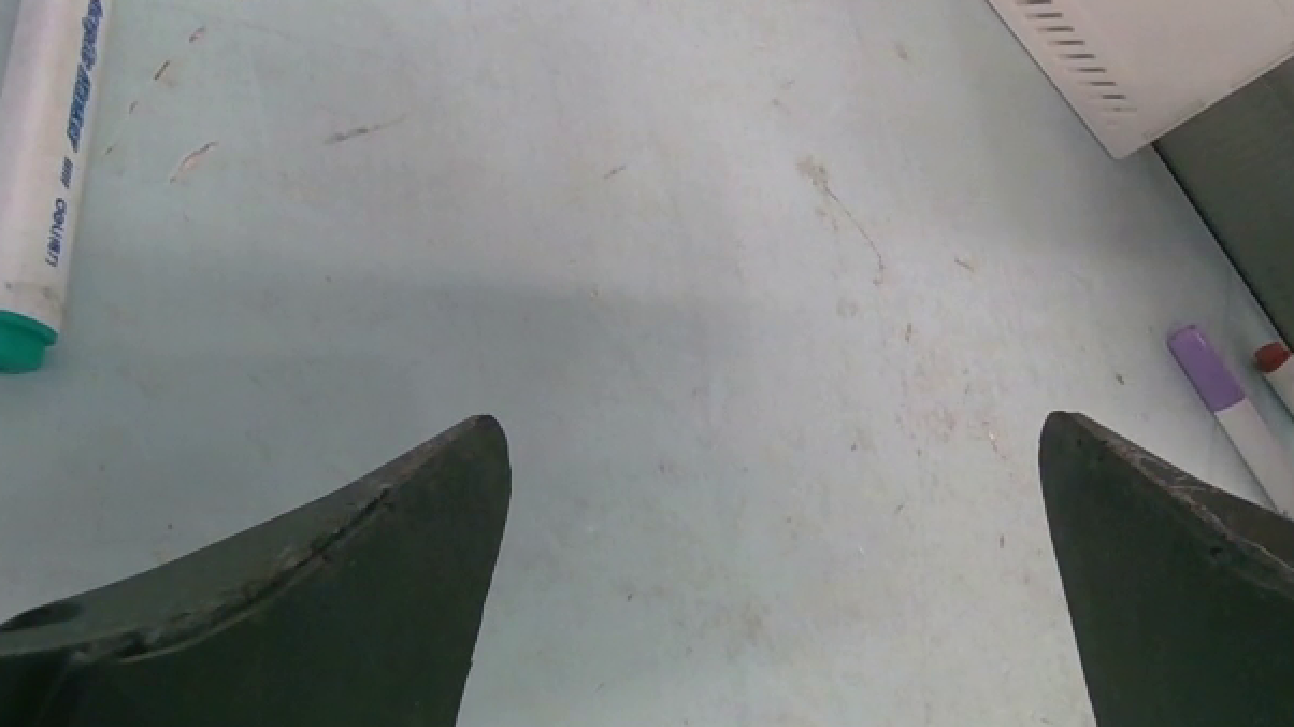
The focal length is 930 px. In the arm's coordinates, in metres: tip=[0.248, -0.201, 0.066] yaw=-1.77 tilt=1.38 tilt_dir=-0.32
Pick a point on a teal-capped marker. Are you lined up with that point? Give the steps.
Teal-capped marker: at (13, 287)
Going straight down, the gripper lands at: (618, 521)
Error right in the picture ≈ -0.109 m
Error up in the picture ≈ 0.020 m
Picture right, in the arm's axes = (cos(yaw), sin(yaw)) = (cos(-1.77), sin(-1.77)) = (-0.198, -0.980)
Picture up, in the arm's axes = (-sin(yaw), cos(yaw)) = (0.980, -0.198)
Move = error right · picture right + error up · picture up = -0.109 · (-0.198, -0.980) + 0.020 · (0.980, -0.198) = (0.041, 0.103) m
Goal = tip + move = (0.248, -0.201) + (0.041, 0.103) = (0.289, -0.098) m
Distance to move = √(0.041² + 0.103²) = 0.111 m
Lined up (within 0.02 m)? 0.111 ≥ 0.02, so no
